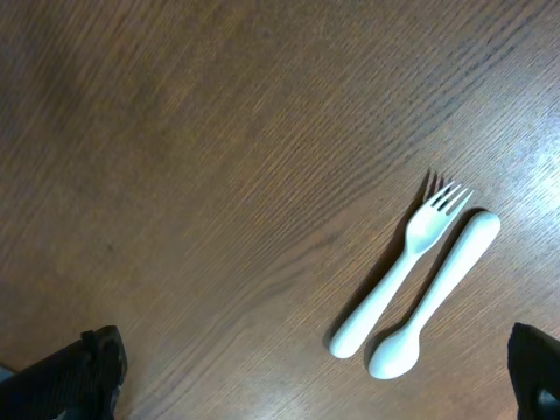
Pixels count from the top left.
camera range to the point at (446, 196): 0.244 meters
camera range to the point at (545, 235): 0.251 meters
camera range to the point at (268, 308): 0.287 meters
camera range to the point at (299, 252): 0.269 meters
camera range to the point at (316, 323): 0.289 meters
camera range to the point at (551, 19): 0.205 meters
